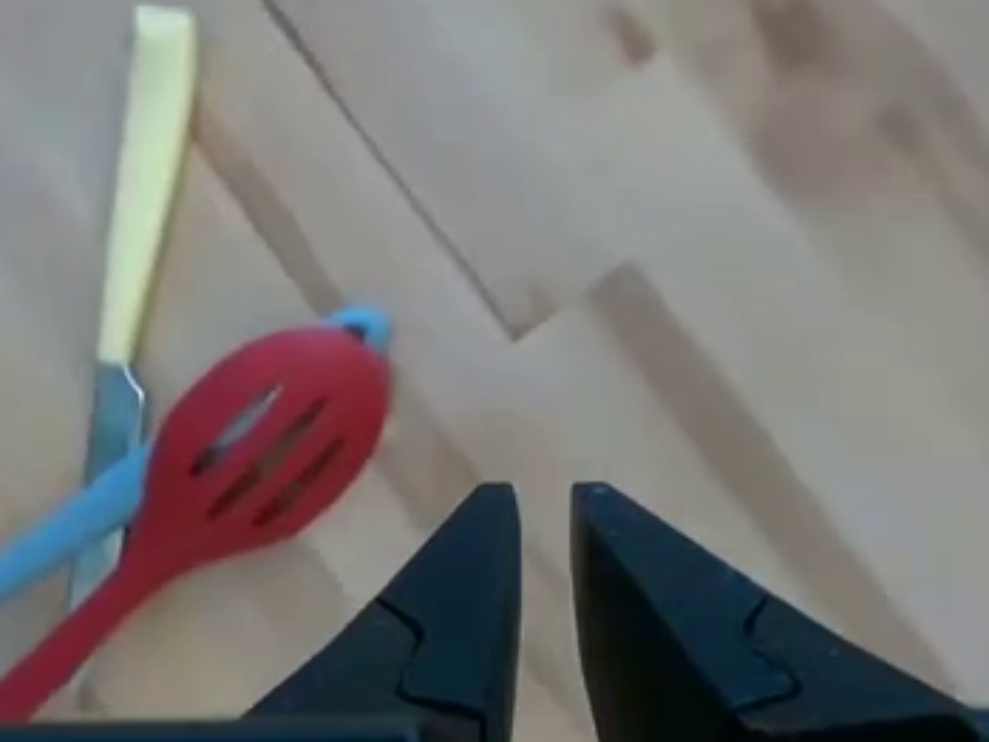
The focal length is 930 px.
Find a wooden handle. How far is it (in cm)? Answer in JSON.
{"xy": [160, 86], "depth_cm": 28.3}
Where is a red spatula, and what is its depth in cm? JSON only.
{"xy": [247, 482], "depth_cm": 26.8}
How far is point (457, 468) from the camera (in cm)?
28.1
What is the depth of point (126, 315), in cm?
28.7
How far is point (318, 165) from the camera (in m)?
0.29
